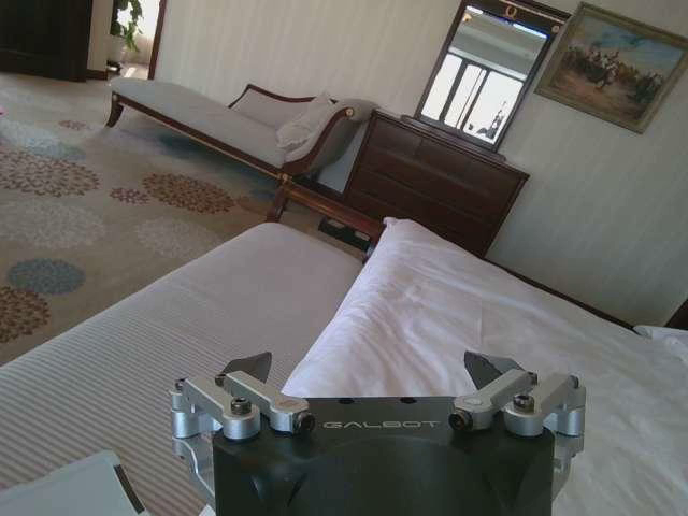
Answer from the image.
whats closer to the camera the point at (85, 47) or the point at (575, 186)
=> The point at (575, 186).
What is the distance between the point at (606, 448) and the point at (85, 47), measured point to point? A rough figure will do.
=> Approximately 4.8 meters.
From the camera's viewpoint, is the point at (651, 291) closer in than the point at (466, 318)? True or false?
=> False.
Can you tell how far the point at (593, 203) is from the camera? A rough figure will do.
=> Approximately 3.2 meters.
How far is the point at (49, 455) from where the picture was taken? A rough figure will do.
=> Approximately 0.6 meters.
how far apart the point at (593, 203) and the point at (575, 186)
A rough figure will do.
=> Approximately 0.2 meters.
The point at (606, 448) is how far from the camera? A rough figure will do.
=> Approximately 0.8 meters.
